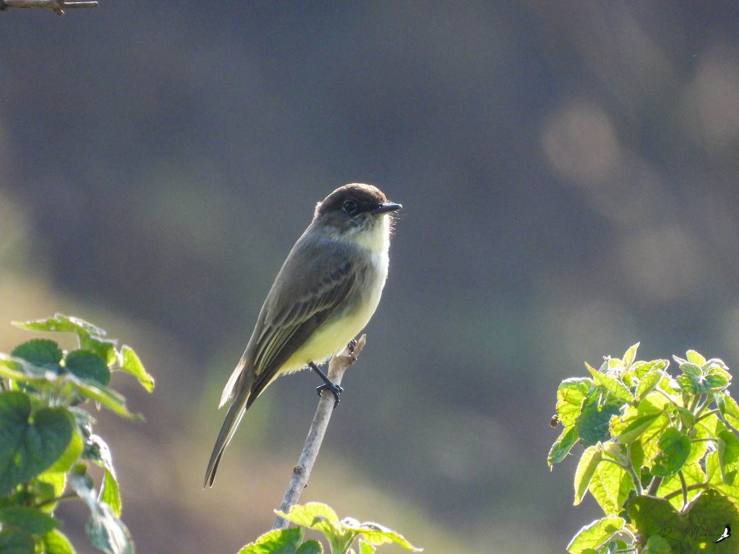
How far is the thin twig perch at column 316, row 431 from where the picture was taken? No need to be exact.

0.51 metres.

